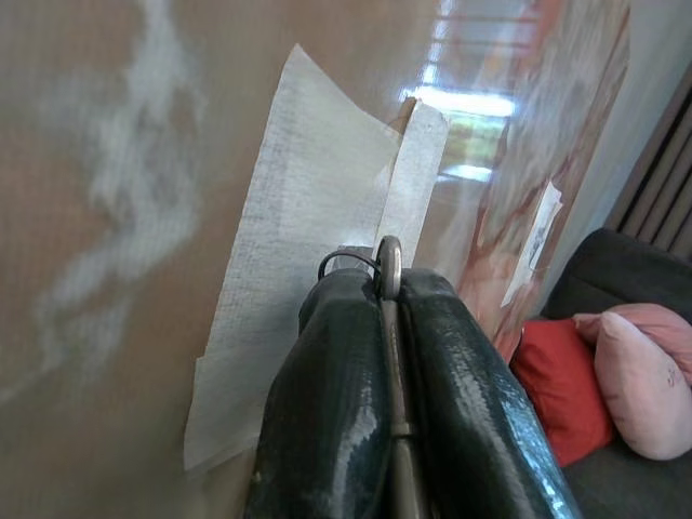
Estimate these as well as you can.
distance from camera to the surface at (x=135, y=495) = 9.0 cm
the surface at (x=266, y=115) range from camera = 8.1 cm
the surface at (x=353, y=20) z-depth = 9.1 cm
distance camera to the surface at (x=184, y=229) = 7.6 cm
